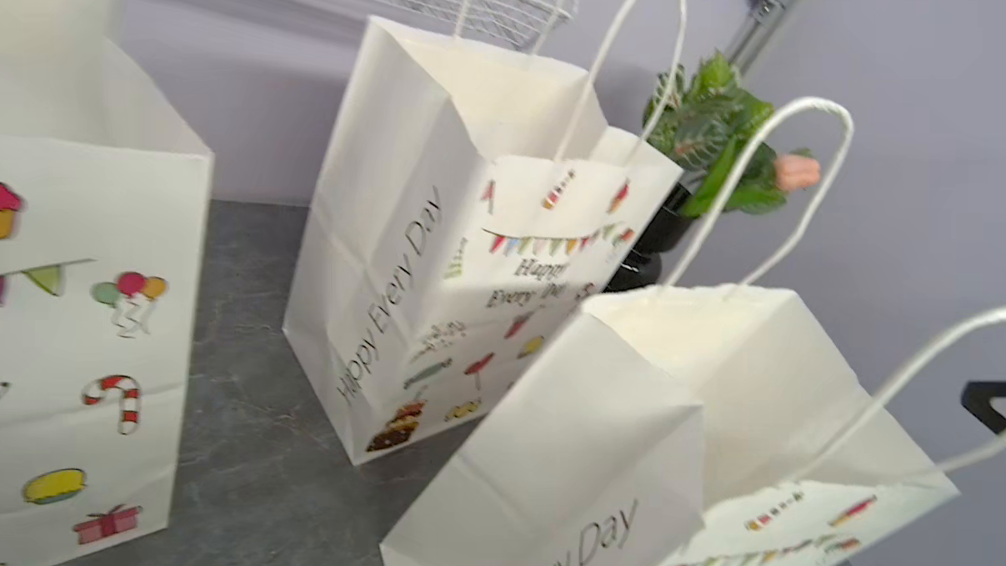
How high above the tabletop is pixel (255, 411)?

0 cm.

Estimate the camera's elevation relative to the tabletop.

40 cm.

